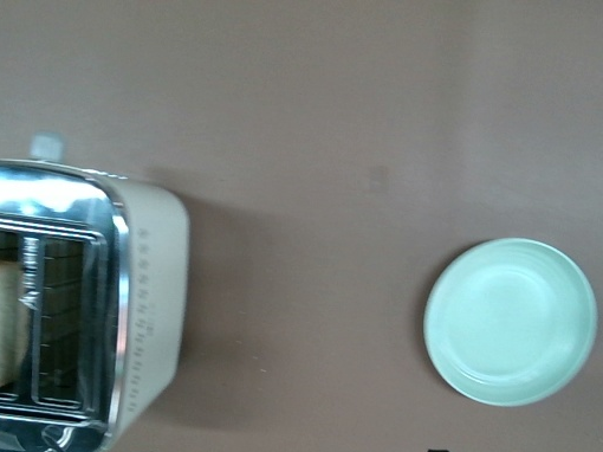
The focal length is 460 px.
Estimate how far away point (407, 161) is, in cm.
52.6
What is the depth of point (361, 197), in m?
0.53
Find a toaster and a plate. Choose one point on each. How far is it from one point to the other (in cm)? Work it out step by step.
Toaster: pixel (97, 239), depth: about 35.5 cm
Plate: pixel (512, 312), depth: about 54.6 cm
Gap in the image plane: about 40.7 cm
Depth gap = 54.6 - 35.5 = 19.1 cm
Distance = sqrt(gap in the image plane^2 + depth gap^2) = sqrt(40.7^2 + 19.1^2) = 45.0 cm
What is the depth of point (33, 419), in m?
0.38
